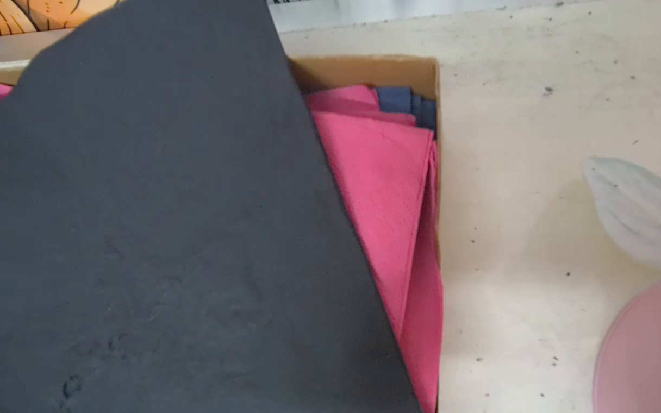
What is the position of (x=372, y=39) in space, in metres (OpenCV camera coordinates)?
(0.025, -0.084, 0.205)

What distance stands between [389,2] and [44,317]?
20.9cm

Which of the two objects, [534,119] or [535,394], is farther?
[534,119]

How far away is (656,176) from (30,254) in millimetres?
261

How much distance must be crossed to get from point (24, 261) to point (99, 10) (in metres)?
0.160

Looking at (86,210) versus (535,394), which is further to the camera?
(86,210)

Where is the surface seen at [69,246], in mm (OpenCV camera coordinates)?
(-99, 16, 160)

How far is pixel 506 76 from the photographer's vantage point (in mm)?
173

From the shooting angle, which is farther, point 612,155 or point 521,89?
point 521,89

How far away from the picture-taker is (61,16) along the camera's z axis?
266 mm

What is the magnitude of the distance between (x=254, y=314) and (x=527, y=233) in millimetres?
121

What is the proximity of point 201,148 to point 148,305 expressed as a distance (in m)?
0.058

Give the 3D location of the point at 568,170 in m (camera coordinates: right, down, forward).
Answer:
(0.110, -0.015, 0.154)

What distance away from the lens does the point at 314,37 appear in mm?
218

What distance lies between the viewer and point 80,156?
0.162 meters

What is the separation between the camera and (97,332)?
0.501ft

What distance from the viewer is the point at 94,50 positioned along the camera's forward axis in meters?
0.164

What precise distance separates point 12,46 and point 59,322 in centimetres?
21.8

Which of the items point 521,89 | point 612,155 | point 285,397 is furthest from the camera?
point 521,89

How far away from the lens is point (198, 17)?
0.505 feet

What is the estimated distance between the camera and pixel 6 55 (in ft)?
0.958

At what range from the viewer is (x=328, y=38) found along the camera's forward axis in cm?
21.5

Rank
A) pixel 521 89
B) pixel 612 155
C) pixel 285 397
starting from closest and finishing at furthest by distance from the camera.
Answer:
pixel 285 397 → pixel 612 155 → pixel 521 89
